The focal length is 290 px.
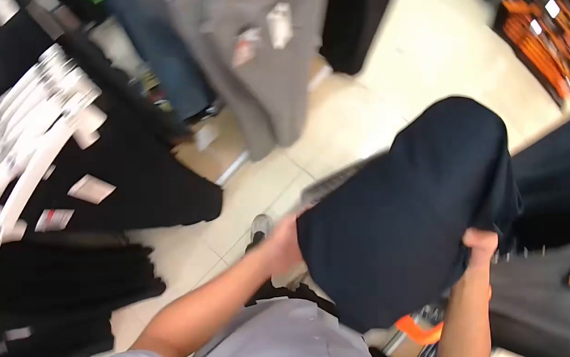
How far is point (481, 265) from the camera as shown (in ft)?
0.943

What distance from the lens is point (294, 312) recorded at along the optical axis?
1.472 ft

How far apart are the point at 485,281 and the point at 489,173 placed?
0.570ft

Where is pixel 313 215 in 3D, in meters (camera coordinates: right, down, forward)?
(0.034, 0.045, 0.341)

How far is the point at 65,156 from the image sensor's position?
41.97 inches

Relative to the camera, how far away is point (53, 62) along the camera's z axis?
312 mm

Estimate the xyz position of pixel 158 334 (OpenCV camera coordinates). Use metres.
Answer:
(-0.170, 0.221, 0.327)

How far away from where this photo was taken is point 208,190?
130.6 centimetres

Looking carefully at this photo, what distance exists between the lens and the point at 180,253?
4.327ft

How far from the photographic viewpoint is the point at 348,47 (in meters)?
1.255

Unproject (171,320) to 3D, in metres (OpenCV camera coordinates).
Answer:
(-0.151, 0.199, 0.338)

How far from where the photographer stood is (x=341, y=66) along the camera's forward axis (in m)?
1.419

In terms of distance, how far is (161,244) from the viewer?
134.6 centimetres
